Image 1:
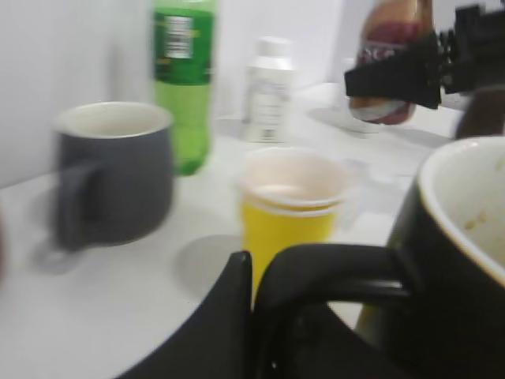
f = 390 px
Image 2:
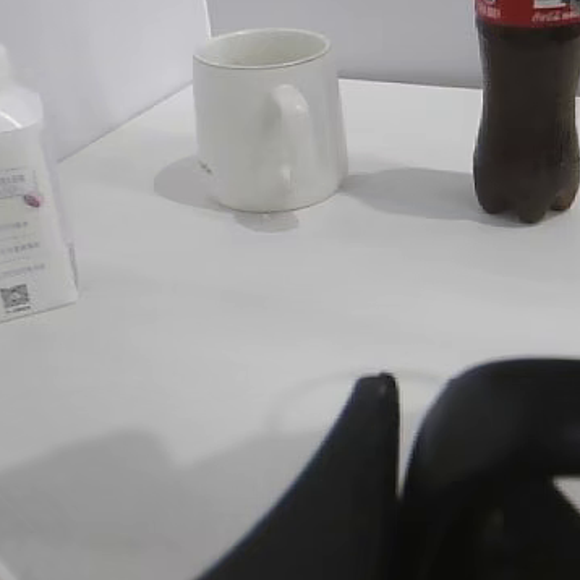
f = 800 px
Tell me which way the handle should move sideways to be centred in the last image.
left
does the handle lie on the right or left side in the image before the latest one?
left
